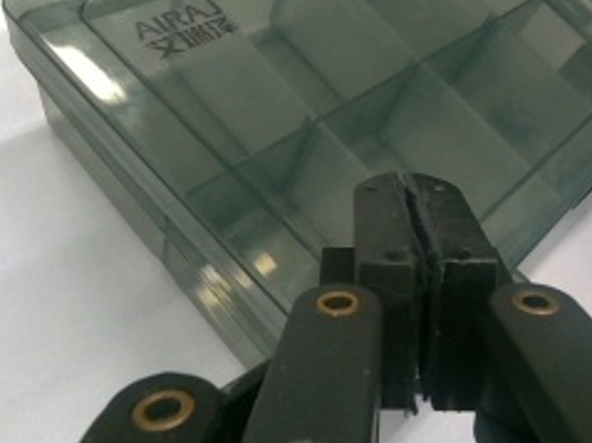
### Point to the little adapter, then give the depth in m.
Not in view.

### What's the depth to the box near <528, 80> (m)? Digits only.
0.187

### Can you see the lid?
Yes.

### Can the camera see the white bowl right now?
No.

